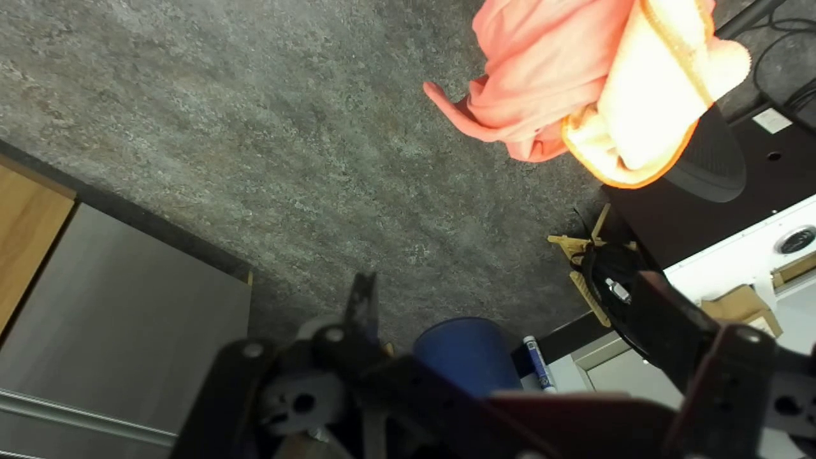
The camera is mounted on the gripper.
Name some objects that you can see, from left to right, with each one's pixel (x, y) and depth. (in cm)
grey cabinet: [119, 322]; 130.7 cm
blue cylindrical container: [472, 354]; 229.1 cm
blue and white marker: [545, 379]; 243.7 cm
wooden stand: [574, 248]; 204.4 cm
orange cloth: [626, 83]; 31.0 cm
grey cabinet: [627, 371]; 220.4 cm
cardboard box: [742, 304]; 158.0 cm

